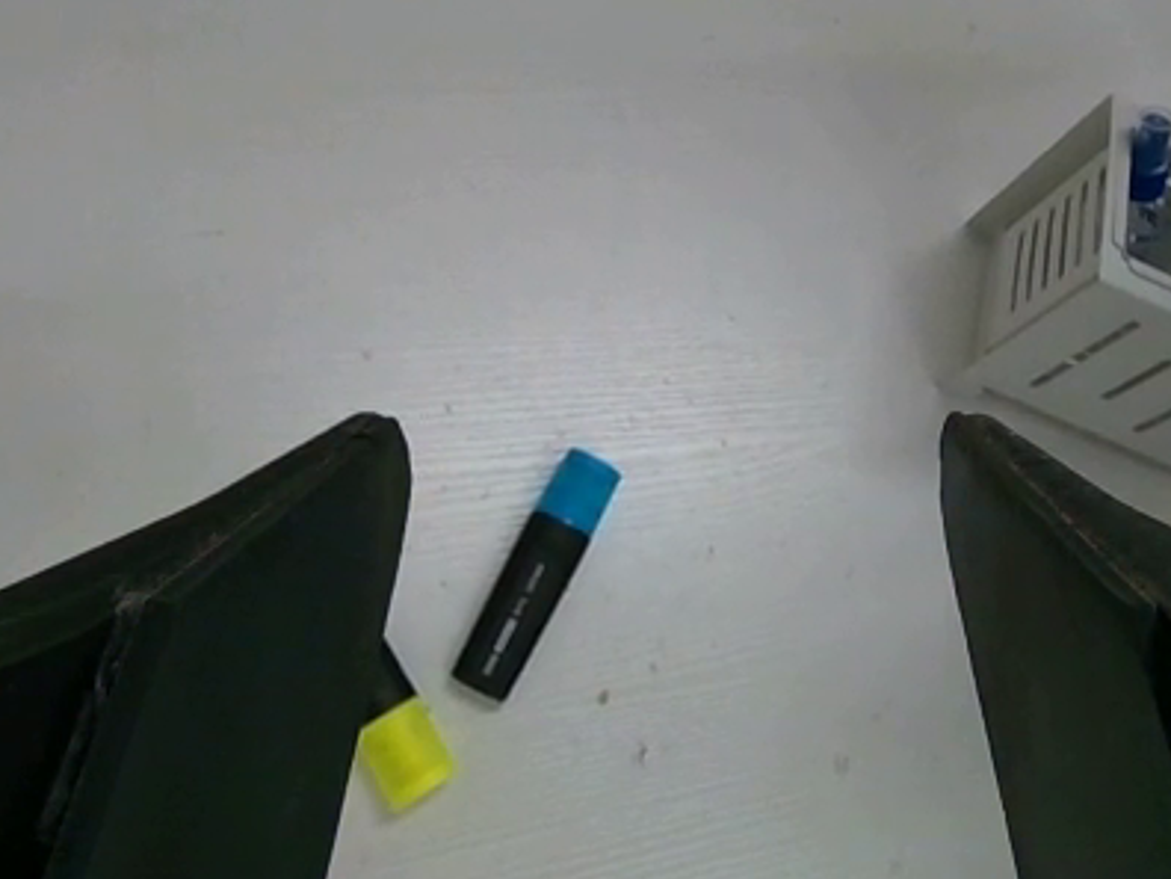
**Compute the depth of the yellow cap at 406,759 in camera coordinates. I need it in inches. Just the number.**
16.4

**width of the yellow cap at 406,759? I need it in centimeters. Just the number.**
2.6

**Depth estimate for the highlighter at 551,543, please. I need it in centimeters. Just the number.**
46.8

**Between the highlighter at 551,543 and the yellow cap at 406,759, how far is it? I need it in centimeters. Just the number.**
9.7

